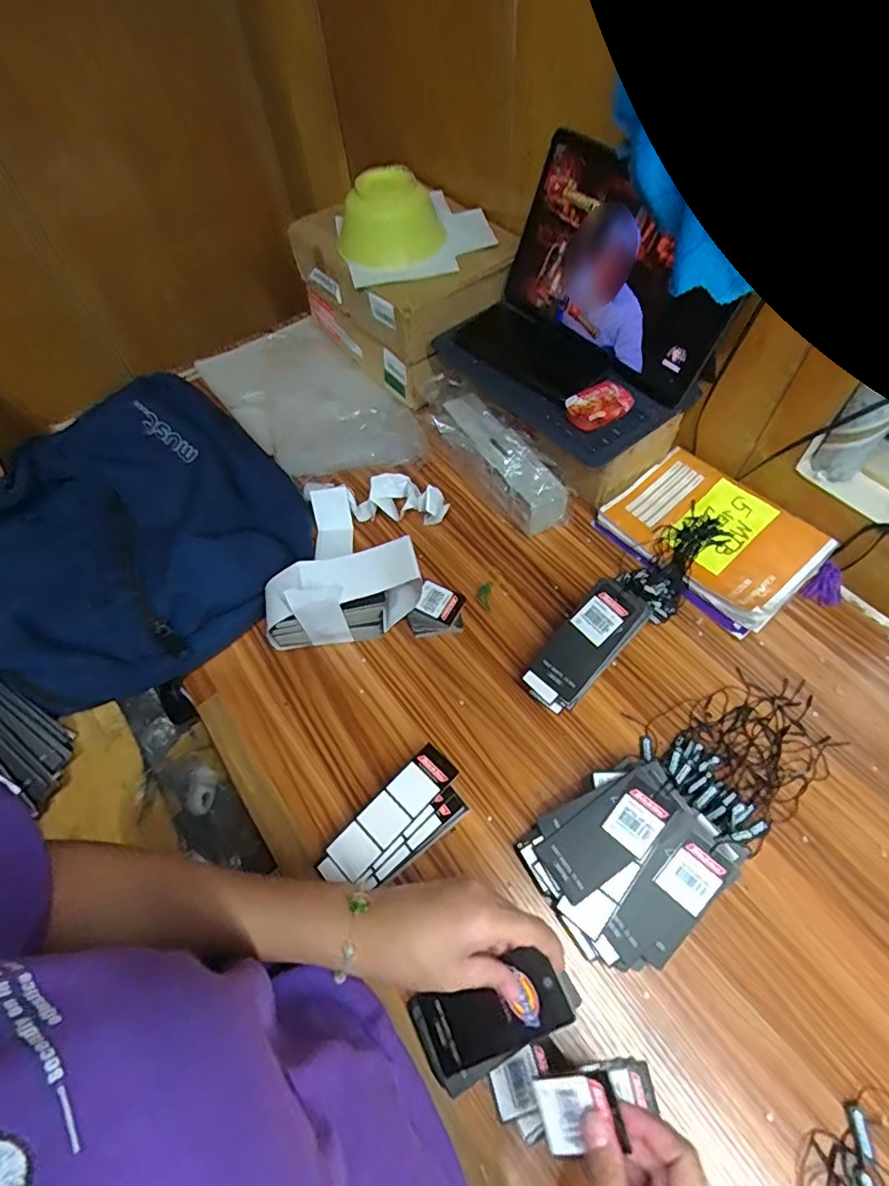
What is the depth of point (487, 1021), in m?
0.366
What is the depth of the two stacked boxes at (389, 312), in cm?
75.4
